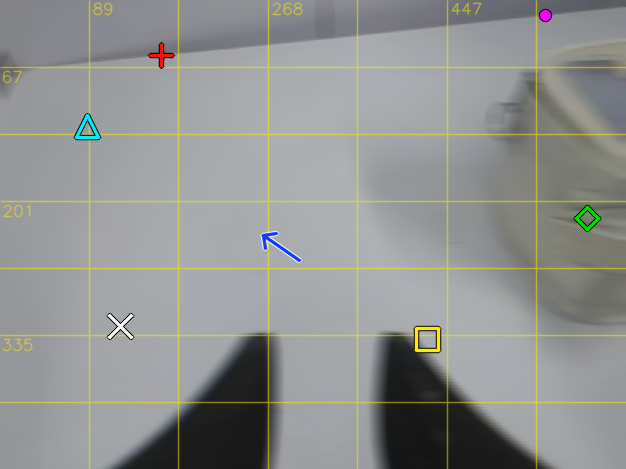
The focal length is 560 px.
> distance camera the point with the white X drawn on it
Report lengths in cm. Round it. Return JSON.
{"result_cm": 43}
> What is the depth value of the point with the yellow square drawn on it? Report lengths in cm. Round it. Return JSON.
{"result_cm": 40}
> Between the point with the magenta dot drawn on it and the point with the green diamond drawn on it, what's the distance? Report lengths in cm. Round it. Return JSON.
{"result_cm": 54}
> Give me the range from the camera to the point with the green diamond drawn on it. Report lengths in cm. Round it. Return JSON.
{"result_cm": 34}
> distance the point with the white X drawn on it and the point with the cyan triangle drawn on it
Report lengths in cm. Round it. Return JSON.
{"result_cm": 27}
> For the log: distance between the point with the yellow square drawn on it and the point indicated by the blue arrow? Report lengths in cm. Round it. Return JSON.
{"result_cm": 16}
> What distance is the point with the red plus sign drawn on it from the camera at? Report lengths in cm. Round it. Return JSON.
{"result_cm": 70}
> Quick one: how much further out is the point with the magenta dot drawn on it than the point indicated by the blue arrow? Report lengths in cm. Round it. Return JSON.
{"result_cm": 29}
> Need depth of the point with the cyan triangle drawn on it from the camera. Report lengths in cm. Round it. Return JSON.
{"result_cm": 60}
